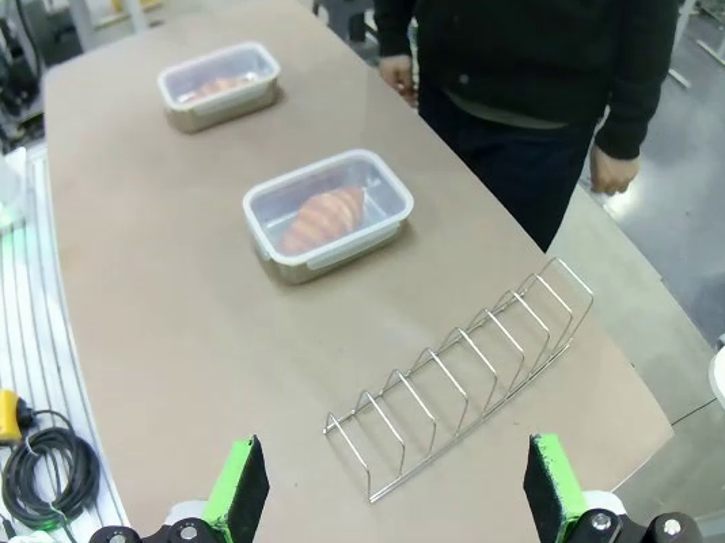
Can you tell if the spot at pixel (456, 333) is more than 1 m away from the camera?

no

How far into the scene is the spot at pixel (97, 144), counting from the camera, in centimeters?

73.9 cm

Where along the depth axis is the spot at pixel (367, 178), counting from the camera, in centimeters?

66.2 cm

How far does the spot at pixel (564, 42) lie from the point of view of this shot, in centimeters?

57.8 cm

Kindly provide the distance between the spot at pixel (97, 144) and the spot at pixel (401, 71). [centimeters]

55.6 cm

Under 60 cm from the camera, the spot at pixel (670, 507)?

no

